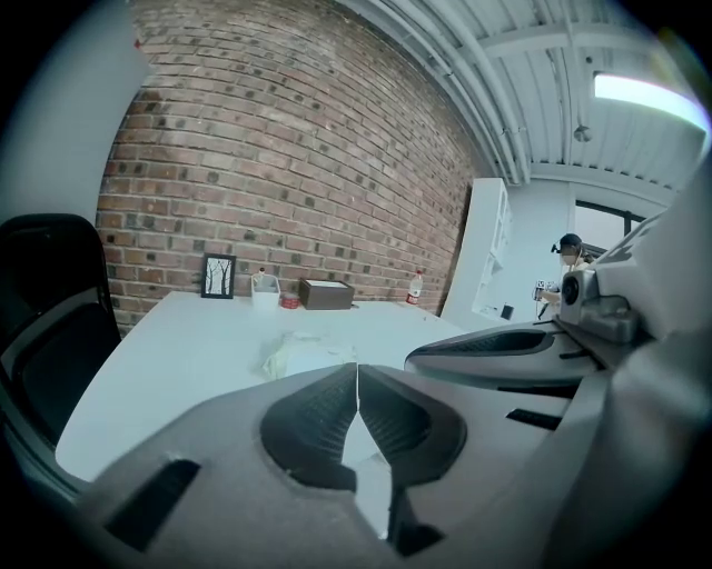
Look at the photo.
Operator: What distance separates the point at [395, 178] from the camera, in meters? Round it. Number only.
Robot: 0.80
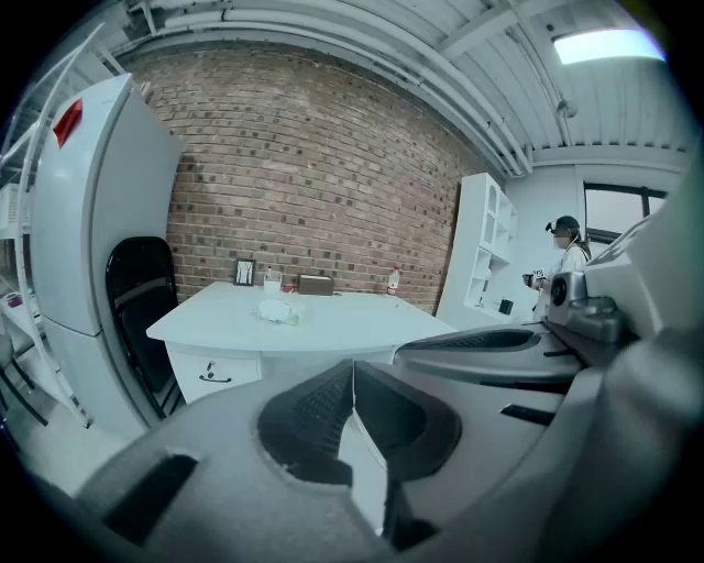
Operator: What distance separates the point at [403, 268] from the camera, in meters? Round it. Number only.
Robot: 1.26
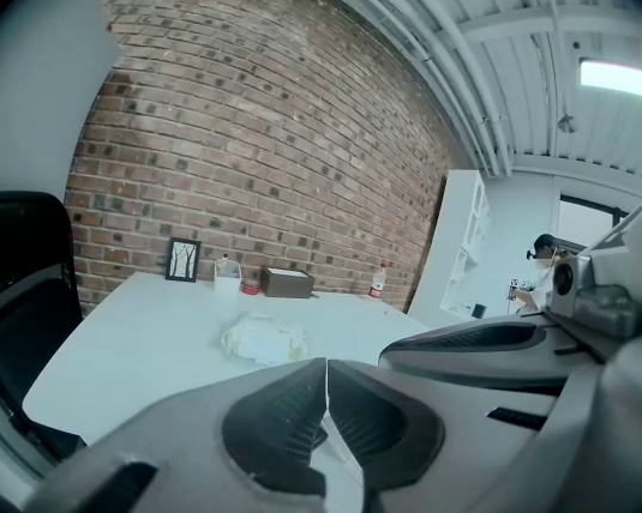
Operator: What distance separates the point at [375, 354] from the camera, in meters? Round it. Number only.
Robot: 0.46
